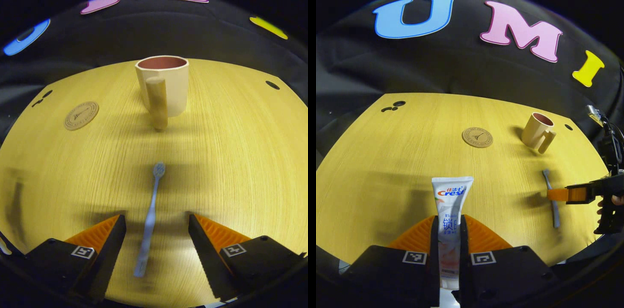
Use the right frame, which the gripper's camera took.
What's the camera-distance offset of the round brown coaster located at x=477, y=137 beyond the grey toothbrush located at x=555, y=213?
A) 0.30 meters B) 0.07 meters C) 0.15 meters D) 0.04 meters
C
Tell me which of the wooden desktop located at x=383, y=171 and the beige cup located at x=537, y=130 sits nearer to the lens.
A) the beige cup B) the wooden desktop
B
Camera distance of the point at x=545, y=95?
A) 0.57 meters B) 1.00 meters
A
